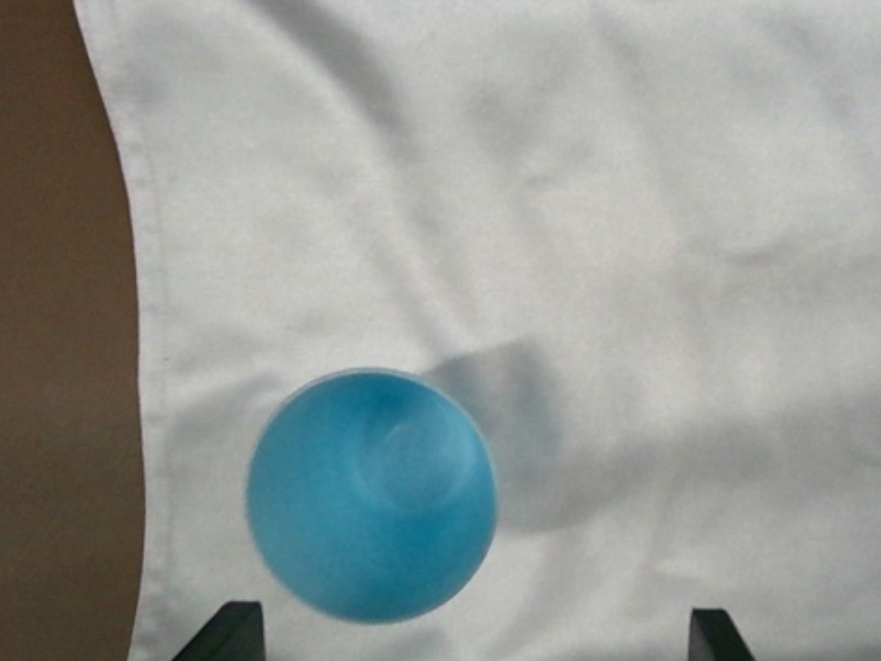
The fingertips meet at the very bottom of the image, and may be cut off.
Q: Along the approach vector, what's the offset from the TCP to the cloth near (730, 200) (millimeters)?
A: 137 millimeters
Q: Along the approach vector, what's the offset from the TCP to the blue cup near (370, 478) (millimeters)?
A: 118 millimeters
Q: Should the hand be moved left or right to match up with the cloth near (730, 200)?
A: right
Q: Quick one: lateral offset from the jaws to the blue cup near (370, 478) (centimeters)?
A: 4.9 centimeters left
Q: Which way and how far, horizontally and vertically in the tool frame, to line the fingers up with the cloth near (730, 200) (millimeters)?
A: 94 millimeters right; 117 millimeters up
